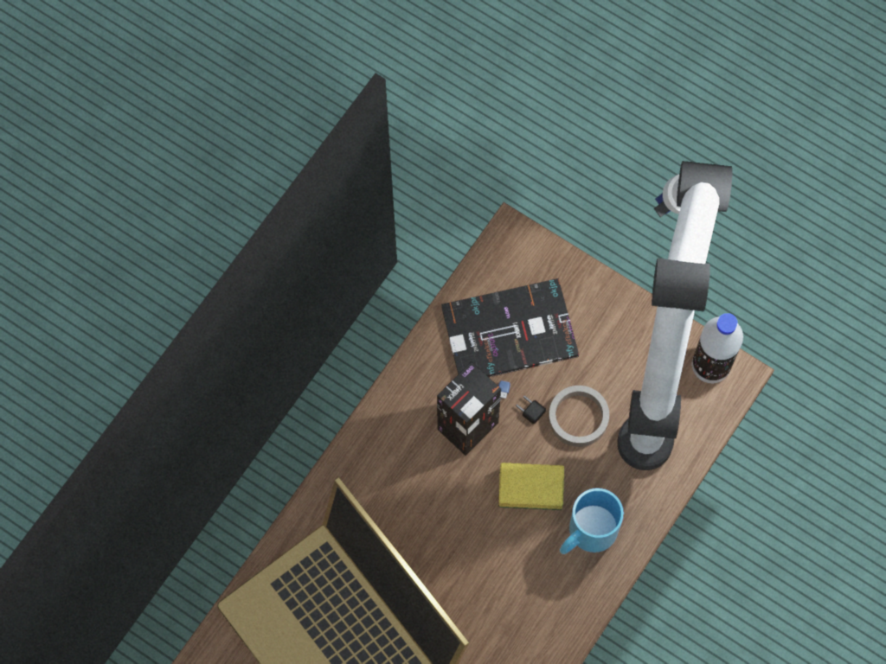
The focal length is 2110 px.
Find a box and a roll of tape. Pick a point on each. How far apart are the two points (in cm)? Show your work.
Box: at (468, 408), depth ~ 319.6 cm
Roll of tape: at (588, 394), depth ~ 338.1 cm
Offset in the image plane ~ 19.6 cm
Depth offset = 338.1 - 319.6 = 18.5 cm
Distance = sqrt(offset in the image plane**2 + depth offset**2) = sqrt(19.6**2 + 18.5**2) = 27.0 cm
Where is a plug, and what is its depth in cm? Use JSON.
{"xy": [532, 411], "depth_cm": 337.3}
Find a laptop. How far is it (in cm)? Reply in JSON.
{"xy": [342, 600], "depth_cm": 327.9}
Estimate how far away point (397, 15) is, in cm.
435.8
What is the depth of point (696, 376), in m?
3.409
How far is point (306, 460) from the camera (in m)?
4.051
